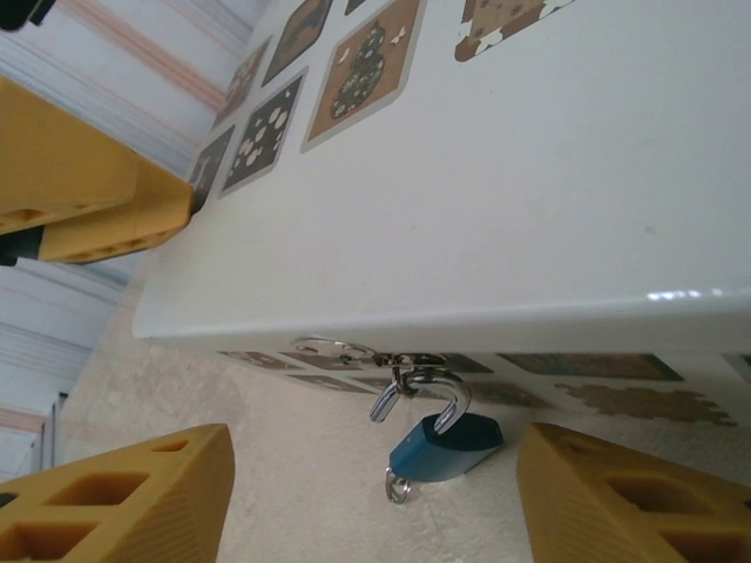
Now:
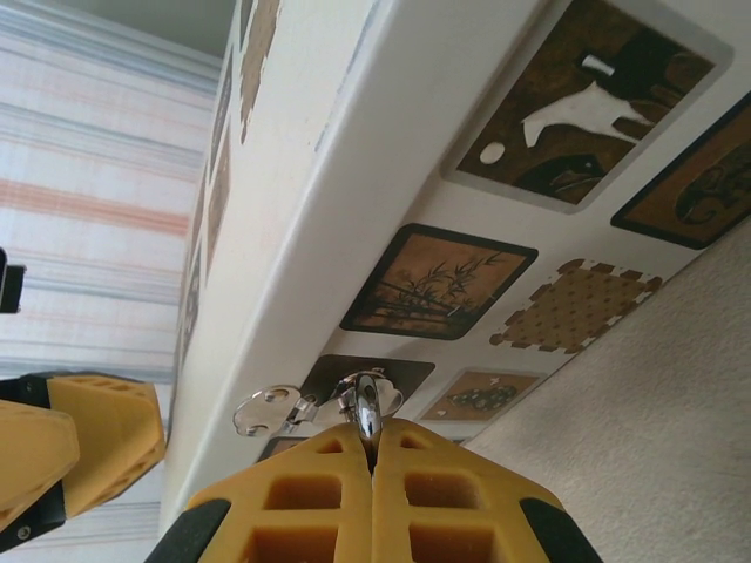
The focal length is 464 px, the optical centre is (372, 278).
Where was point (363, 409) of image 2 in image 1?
moved
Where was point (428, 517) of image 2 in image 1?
on the gripper
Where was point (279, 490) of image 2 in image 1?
on the gripper
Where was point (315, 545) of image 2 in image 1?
on the gripper
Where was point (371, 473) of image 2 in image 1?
on the gripper
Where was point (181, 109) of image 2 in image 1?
out of view
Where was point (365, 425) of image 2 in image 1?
moved
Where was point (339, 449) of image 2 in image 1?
on the gripper
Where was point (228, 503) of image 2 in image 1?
on the gripper
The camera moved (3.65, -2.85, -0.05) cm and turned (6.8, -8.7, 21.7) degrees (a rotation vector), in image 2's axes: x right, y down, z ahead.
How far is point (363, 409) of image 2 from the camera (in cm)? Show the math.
In image 1: it moved, so can't triangulate
Depth by eye ~ 8.9 cm
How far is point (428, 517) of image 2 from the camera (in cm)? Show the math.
In image 1: it moves with the camera, so can't triangulate
Depth by eye ~ 6.0 cm
